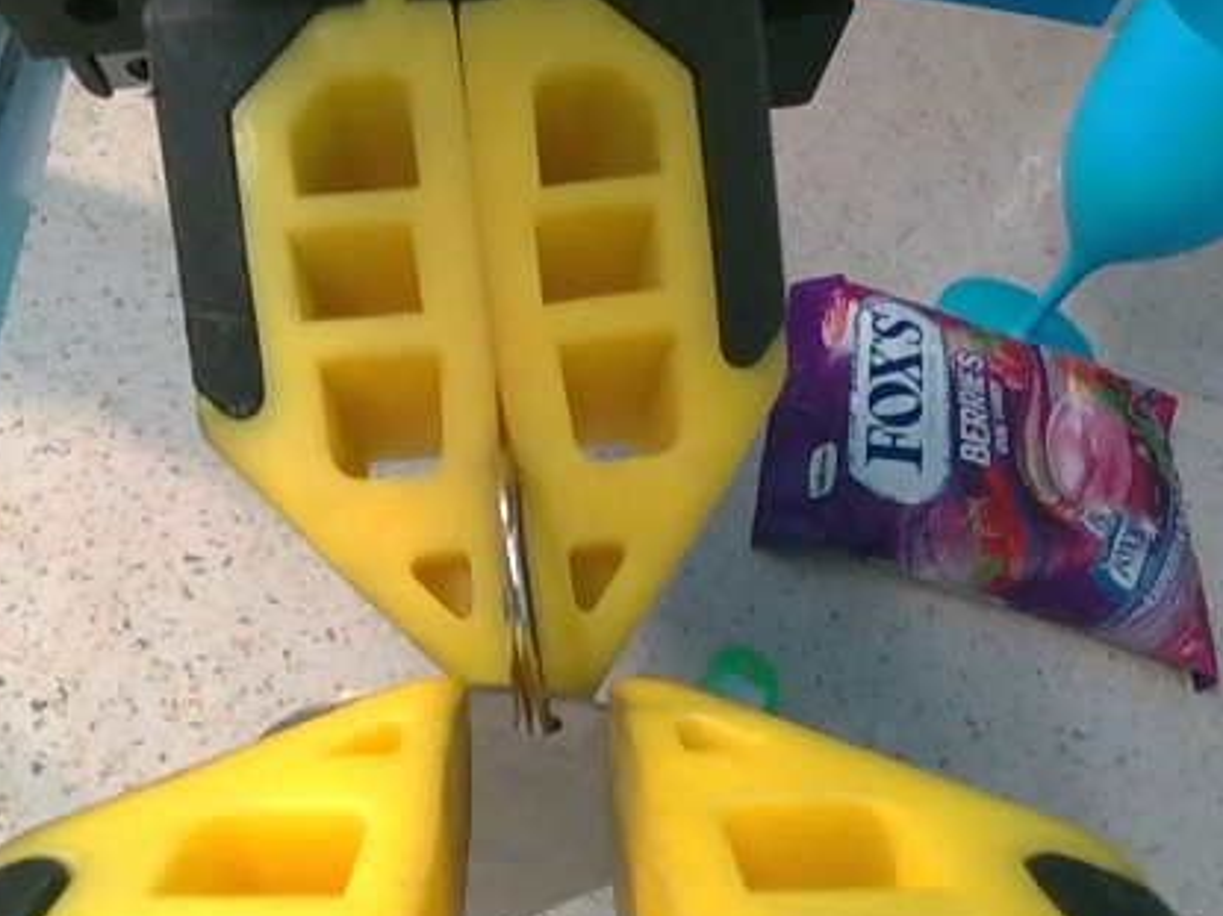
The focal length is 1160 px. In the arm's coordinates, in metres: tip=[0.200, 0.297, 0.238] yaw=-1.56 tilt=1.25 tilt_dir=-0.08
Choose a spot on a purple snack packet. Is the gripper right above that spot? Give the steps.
Purple snack packet: at (968, 458)
Spot straight below the gripper: (489, 818)
Offset right in the image: about 0.208 m
Offset up in the image: about 0.206 m
Image right, in the arm's axes = (cos(yaw), sin(yaw)) = (cos(-1.56), sin(-1.56)) = (0.011, -1.000)
Image up, in the arm's axes = (-sin(yaw), cos(yaw)) = (1.000, 0.011)
Move = offset right * image right + offset up * image up = 0.208 * (0.011, -1.000) + 0.206 * (1.000, 0.011) = (0.208, -0.206) m
Target = tip + move = (0.200, 0.297) + (0.208, -0.206) = (0.408, 0.091) m
Distance to move = sqrt(0.208^2 + (-0.206)^2) = 0.293 m
Lined up (within 0.02 m)? 0.293 >= 0.02, so no
